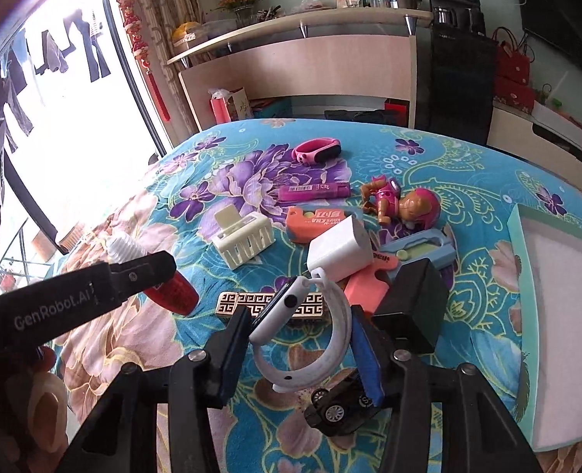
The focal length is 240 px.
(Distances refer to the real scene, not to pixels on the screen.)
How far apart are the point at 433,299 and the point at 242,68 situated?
1785 mm

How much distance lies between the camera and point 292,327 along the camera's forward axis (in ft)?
0.533

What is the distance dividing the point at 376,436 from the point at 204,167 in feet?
1.329

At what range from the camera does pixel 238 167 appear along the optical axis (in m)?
0.339

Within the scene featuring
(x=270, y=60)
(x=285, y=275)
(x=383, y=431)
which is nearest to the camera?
(x=383, y=431)

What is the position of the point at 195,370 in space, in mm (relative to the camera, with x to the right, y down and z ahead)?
(-32, 44, 65)

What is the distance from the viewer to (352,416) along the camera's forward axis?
91 mm

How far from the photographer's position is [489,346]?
4.52 inches

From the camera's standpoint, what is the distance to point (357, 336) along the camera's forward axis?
9.4 cm

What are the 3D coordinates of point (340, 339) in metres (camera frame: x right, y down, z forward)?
(0.023, 0.048, 0.102)

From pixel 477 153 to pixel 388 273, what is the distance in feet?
0.942

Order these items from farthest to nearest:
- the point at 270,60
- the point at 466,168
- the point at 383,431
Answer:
the point at 270,60
the point at 466,168
the point at 383,431

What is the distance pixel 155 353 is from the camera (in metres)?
0.161

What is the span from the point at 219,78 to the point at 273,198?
1520mm

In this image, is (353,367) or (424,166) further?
(424,166)

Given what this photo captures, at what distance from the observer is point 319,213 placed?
0.213 m

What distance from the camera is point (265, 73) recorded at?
4.331ft

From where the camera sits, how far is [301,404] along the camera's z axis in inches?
4.85

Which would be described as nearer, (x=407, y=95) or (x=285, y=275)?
(x=285, y=275)

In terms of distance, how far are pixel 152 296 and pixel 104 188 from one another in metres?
1.878

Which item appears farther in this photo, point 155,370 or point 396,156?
point 396,156

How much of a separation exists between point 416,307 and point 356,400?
0.200 ft

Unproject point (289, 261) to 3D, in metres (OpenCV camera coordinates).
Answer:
(-0.001, 0.022, 0.206)
